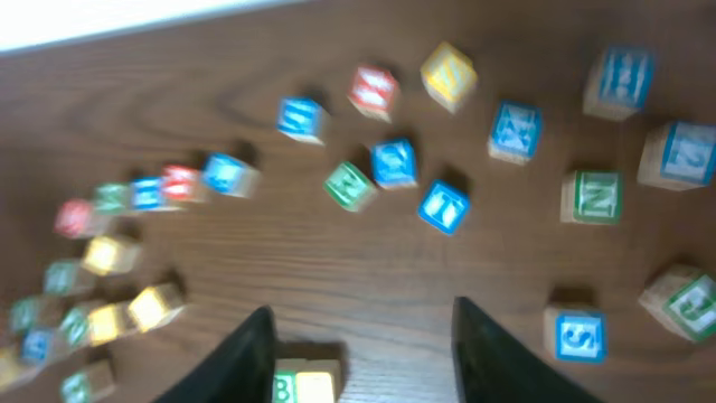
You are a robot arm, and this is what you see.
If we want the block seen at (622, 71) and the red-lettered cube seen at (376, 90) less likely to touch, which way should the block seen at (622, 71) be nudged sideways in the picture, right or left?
right
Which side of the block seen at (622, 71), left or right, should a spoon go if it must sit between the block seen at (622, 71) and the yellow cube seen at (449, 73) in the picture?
left
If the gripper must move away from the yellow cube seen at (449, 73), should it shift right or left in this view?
left
